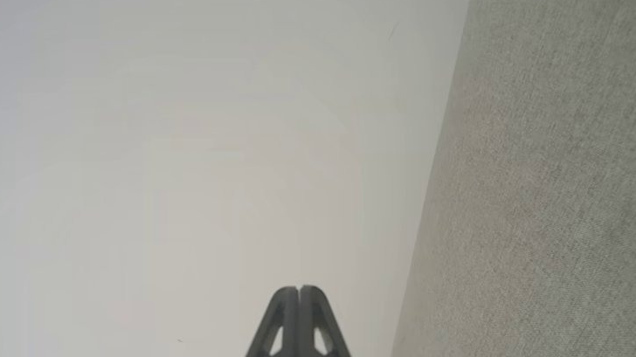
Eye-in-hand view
Need to know the nearer one: the surface at 503,278 or the surface at 129,221.
Answer: the surface at 503,278
The surface at 45,130: less than 30 inches from camera?
Answer: yes
Let me check the distance from the surface at 503,278 to the surface at 45,130. I need it in inches.
Answer: 20.4 inches
What distance is the surface at 66,271 from the camera at in inches?
Answer: 22.0 inches
Estimate depth: the surface at 100,232. I need it in inches.
Answer: 21.7 inches
depth of the surface at 172,210
I need it in inches.
Answer: 21.8 inches
